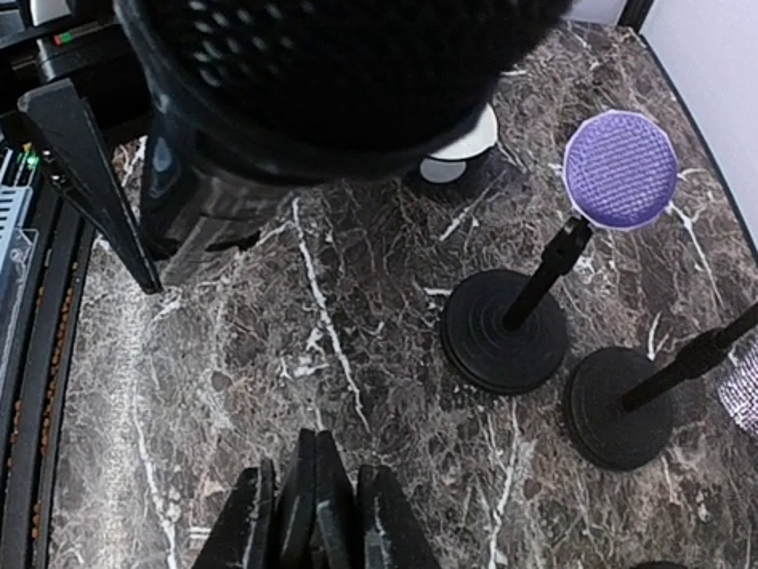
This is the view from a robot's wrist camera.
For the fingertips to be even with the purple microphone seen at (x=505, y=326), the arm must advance 0.279 meters.
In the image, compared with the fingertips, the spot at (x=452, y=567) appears lower.
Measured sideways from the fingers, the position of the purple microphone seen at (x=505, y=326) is 0.154 meters right.
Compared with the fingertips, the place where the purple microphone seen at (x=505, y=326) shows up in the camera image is higher.
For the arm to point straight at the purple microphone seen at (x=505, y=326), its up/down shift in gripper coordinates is 0.178 meters down.
